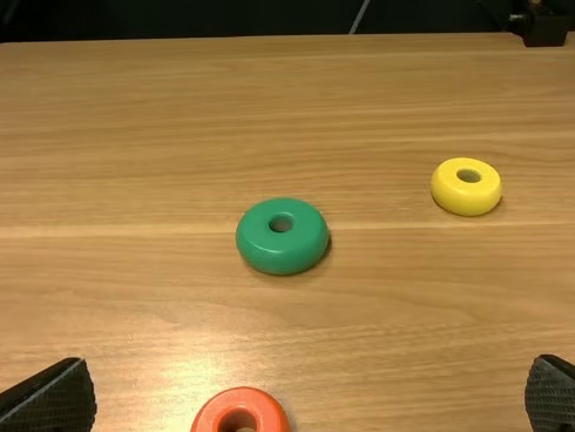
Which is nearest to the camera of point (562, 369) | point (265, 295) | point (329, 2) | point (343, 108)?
point (562, 369)

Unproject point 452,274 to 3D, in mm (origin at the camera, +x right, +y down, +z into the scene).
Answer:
(101, 35, 275)

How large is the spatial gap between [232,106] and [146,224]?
0.565 ft

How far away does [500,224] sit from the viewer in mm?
305

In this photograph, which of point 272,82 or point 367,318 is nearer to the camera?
point 367,318

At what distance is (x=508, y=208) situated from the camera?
1.042 feet

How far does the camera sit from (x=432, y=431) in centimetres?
20.4

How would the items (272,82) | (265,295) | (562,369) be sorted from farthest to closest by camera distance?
(272,82) > (265,295) > (562,369)

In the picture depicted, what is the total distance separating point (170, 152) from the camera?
0.390 m

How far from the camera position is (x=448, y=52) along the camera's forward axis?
0.525m

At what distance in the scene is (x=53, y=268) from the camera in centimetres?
29.4

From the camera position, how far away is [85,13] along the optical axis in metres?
0.614

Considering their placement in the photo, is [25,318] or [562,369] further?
[25,318]

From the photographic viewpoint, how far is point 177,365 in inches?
9.32

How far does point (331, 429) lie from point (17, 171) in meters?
0.323

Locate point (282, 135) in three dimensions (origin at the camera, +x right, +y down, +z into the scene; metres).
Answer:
(-0.004, -0.070, 0.402)

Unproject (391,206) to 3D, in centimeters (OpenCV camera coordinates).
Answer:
(7.4, -0.7, 32.5)

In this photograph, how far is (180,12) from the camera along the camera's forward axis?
23.84 inches

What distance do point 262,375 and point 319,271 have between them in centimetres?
7.6

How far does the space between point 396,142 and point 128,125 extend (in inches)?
9.51

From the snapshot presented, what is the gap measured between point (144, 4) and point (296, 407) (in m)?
0.563

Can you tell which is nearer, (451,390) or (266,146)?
(451,390)

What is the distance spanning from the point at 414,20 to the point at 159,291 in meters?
0.504
